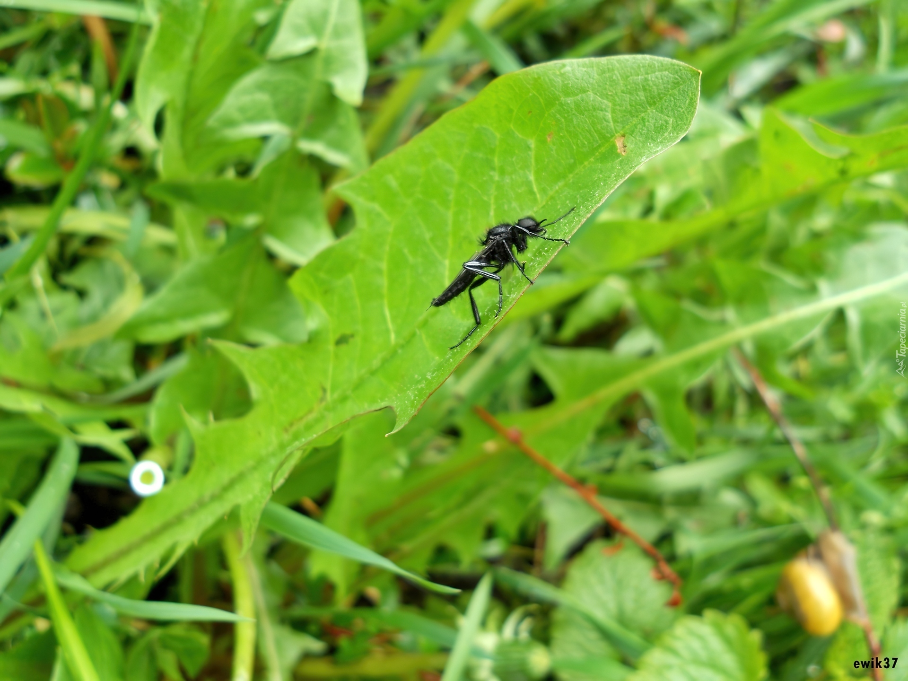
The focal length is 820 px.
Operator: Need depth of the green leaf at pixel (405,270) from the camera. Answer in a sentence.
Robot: Relative to the camera, the green leaf at pixel (405,270) sits at a depth of 6.6cm.
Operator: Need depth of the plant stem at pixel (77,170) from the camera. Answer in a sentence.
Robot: Relative to the camera, the plant stem at pixel (77,170) sits at a depth of 8.3cm.
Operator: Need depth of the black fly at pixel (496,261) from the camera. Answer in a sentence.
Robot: Relative to the camera, the black fly at pixel (496,261) sits at a depth of 6.3cm.
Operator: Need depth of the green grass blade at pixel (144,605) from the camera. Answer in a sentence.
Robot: Relative to the camera, the green grass blade at pixel (144,605) sits at a depth of 7.2cm.
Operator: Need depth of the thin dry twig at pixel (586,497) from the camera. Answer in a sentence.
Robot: Relative to the camera, the thin dry twig at pixel (586,497) sits at a depth of 10.0cm.
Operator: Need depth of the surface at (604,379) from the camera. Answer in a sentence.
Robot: Relative to the camera, the surface at (604,379) sits at a depth of 10.0cm.
